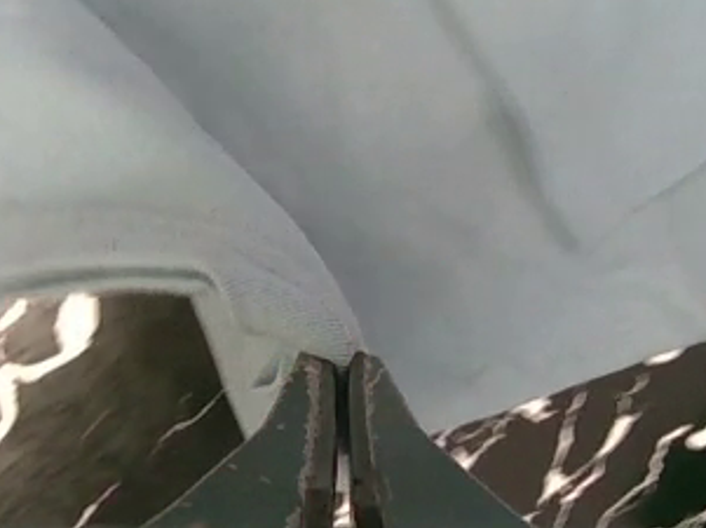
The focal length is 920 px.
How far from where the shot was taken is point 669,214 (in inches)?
13.65

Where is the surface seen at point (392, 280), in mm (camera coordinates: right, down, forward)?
(14, 6, 325)

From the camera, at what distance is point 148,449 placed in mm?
314

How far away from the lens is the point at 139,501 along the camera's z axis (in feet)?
1.035

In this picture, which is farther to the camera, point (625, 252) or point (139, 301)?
point (625, 252)

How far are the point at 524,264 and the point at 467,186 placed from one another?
36 millimetres

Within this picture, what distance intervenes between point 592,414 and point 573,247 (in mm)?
66

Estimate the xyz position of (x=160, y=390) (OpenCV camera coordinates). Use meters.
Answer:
(-0.065, 0.043, 0.312)

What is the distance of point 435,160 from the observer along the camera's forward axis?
12.69 inches

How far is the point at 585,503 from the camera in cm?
35.9

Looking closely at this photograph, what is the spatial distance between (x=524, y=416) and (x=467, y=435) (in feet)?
0.076

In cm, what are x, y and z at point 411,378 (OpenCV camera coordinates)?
(2.1, 4.1, 33.3)

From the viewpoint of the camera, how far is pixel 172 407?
0.313m

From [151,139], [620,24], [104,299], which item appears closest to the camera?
[151,139]

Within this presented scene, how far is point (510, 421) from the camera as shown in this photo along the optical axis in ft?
1.135

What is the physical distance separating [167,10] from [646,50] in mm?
171

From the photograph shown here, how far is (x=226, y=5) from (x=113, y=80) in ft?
0.225

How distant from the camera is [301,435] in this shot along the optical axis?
10.6cm

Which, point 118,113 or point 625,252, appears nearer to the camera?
point 118,113

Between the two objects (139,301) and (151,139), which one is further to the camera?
(139,301)

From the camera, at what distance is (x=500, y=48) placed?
321 millimetres

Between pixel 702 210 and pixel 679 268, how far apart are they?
2.4cm

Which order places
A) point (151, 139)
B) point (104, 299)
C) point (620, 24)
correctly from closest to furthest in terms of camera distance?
point (151, 139) < point (104, 299) < point (620, 24)
